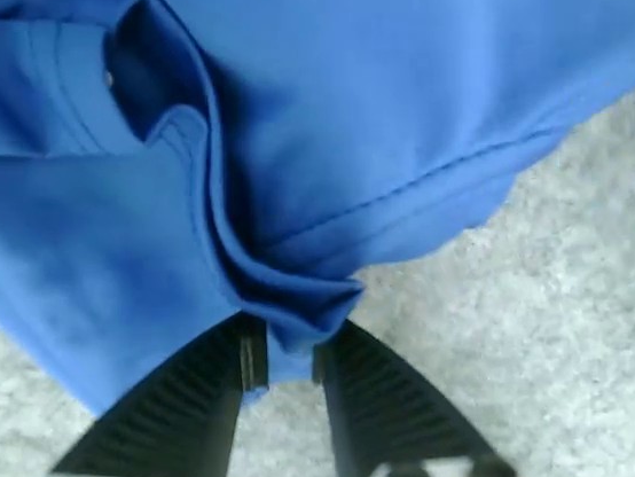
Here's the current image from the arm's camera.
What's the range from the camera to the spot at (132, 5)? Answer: 10.7 centimeters
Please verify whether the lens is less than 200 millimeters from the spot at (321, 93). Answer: Yes
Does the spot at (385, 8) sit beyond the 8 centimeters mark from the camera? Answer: Yes
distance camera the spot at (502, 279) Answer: 16.3 centimeters
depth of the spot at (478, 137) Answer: 12.5 centimeters
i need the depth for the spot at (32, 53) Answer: 10.6 centimeters
